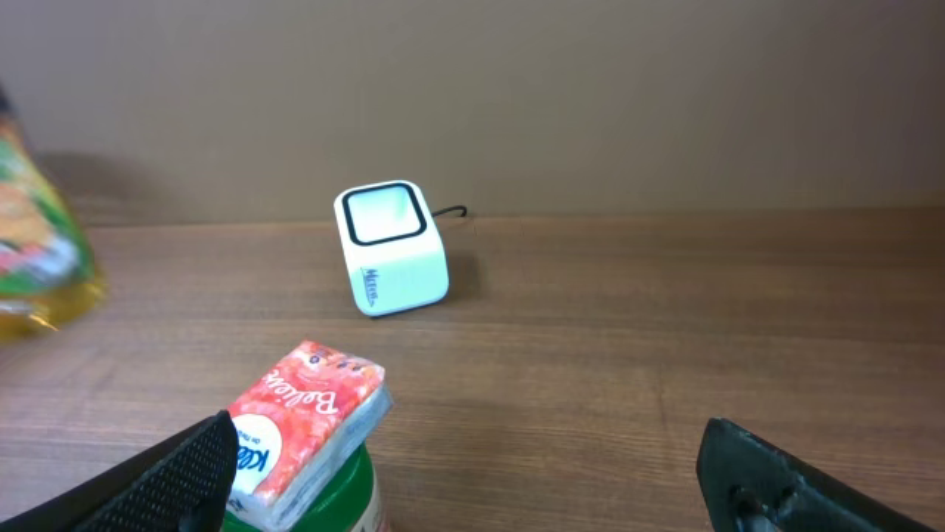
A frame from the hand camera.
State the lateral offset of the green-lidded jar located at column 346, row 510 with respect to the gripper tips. 4.9 centimetres left
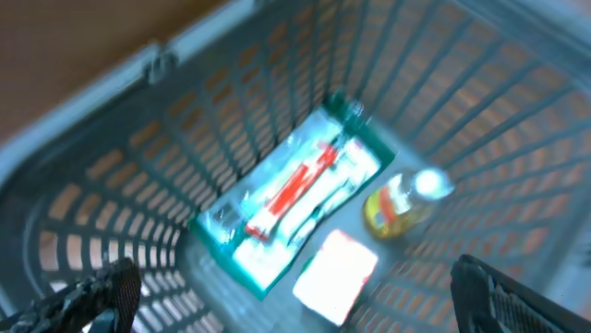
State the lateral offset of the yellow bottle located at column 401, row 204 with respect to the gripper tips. 11.0 centimetres right
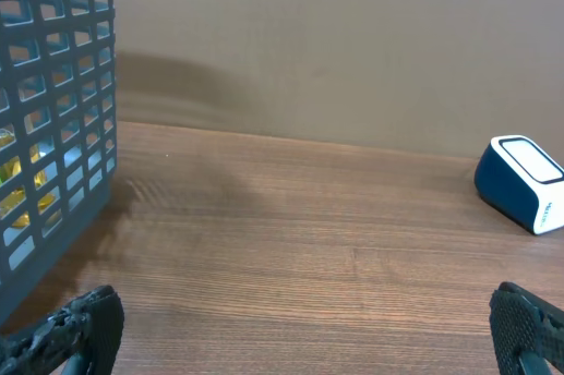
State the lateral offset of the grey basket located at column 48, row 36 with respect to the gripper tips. 18.0 centimetres left
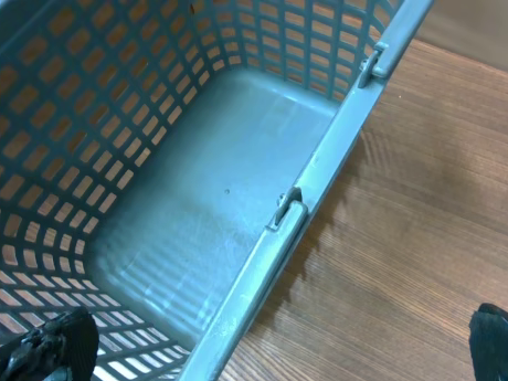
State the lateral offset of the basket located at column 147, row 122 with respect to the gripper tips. 17.3 centimetres left
